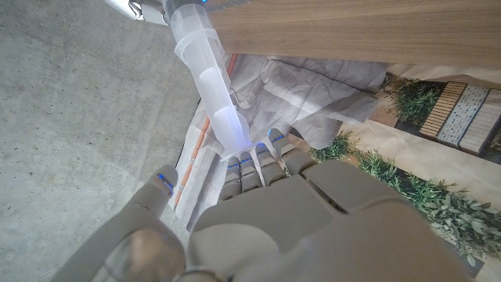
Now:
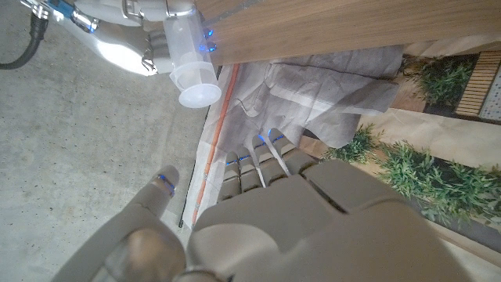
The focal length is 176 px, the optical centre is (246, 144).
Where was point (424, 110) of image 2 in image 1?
[395, 125]
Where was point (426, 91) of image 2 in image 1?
[399, 109]
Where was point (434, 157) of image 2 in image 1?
[396, 168]
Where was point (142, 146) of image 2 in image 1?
[131, 122]
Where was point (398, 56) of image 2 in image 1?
[382, 73]
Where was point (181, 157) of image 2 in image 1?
[169, 138]
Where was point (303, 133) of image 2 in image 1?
[290, 131]
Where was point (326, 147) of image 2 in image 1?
[308, 147]
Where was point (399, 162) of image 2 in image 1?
[368, 169]
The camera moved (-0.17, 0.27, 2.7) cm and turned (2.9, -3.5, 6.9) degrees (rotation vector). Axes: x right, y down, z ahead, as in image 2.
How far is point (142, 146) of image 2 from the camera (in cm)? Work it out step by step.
Same point in image 1: (131, 122)
Lens distortion: small
Without the rotation = (131, 122) rotated by (-2.9, 3.5, -6.9) degrees = (145, 144)
Shift in x = 145 - 142 = 3 px, too small to triangulate
Depth ≈ 80.6 cm
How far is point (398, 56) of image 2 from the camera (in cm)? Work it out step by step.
Same point in image 1: (382, 73)
Lens distortion: small, but non-square pixels can throw off triangulation
Depth ≈ 41.6 cm
